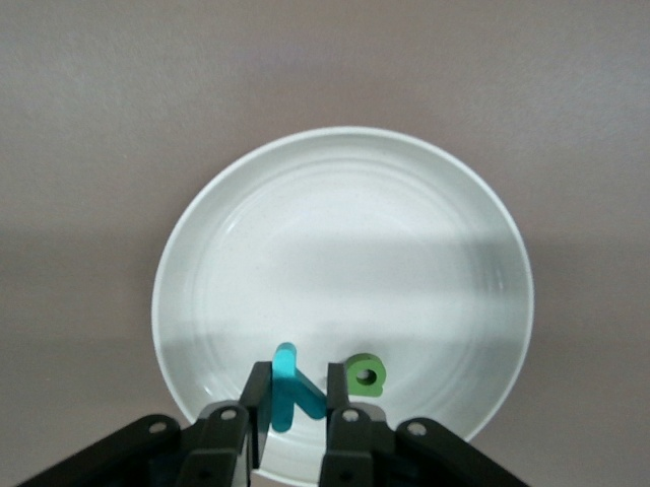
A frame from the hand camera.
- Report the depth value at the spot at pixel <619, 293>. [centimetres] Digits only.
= 23.4
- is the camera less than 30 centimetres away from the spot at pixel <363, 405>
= yep
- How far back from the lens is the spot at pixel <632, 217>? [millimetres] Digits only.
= 226
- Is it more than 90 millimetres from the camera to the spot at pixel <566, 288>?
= yep
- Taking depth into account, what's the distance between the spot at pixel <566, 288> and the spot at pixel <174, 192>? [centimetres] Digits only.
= 23.2
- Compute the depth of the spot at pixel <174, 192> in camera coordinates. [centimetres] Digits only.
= 21.0
